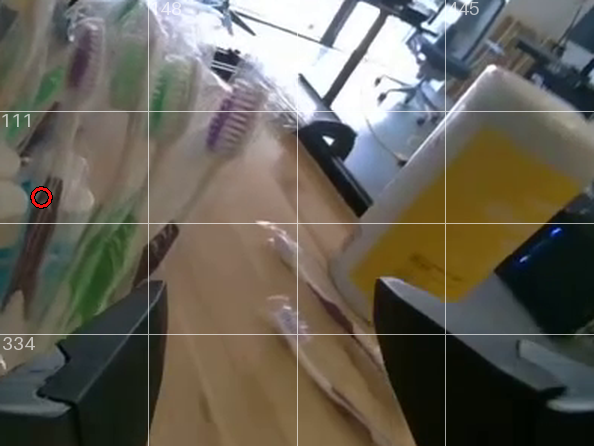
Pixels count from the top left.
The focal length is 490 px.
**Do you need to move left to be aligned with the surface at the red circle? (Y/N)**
Y.

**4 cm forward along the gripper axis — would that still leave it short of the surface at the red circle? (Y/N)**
Y.

